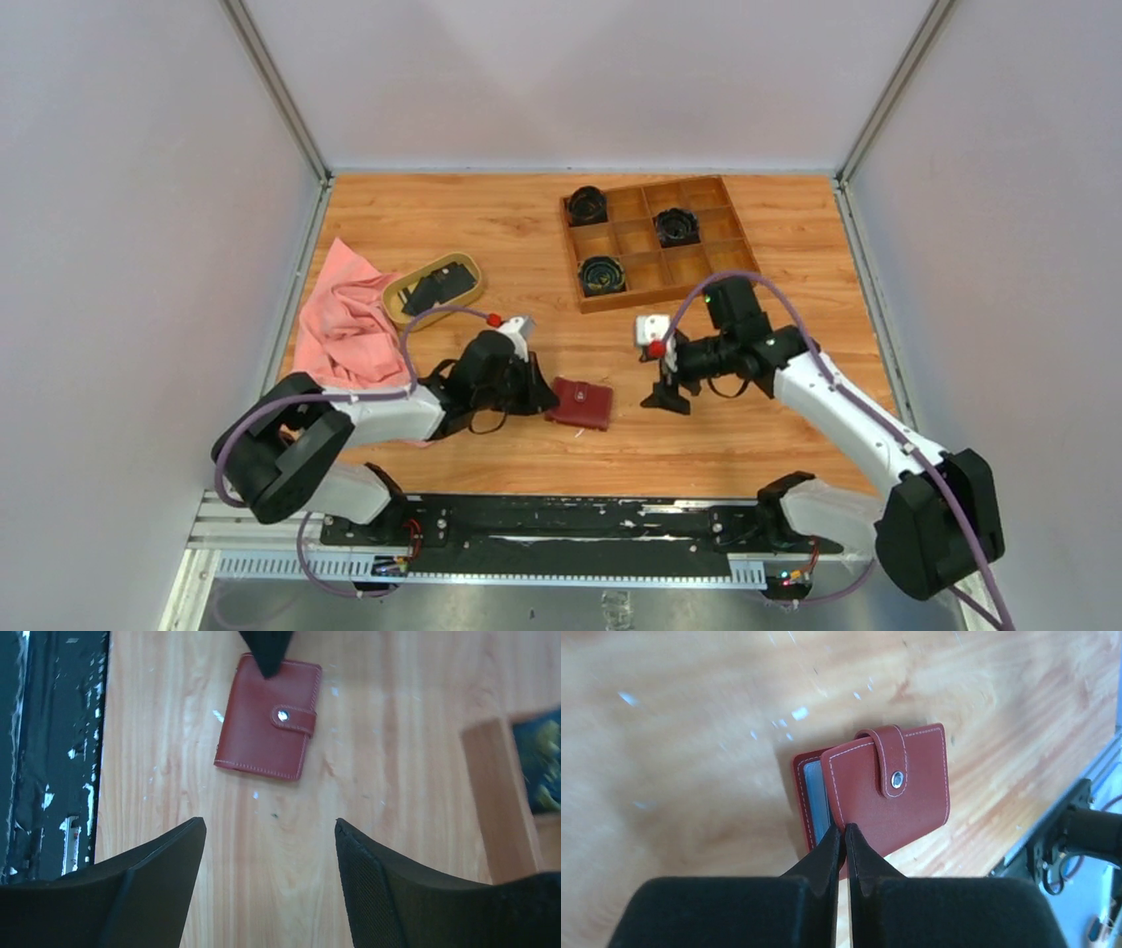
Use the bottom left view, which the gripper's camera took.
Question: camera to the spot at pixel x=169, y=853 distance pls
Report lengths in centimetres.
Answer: ~10.5 centimetres.

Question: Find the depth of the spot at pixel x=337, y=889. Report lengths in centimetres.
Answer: ~25.6 centimetres.

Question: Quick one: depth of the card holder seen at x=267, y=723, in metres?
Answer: ~0.243 metres.

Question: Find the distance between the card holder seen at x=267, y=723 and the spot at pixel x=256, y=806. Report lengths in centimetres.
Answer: ~7.4 centimetres.

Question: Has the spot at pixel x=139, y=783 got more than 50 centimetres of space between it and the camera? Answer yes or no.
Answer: No.

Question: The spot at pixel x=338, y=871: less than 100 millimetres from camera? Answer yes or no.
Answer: No.

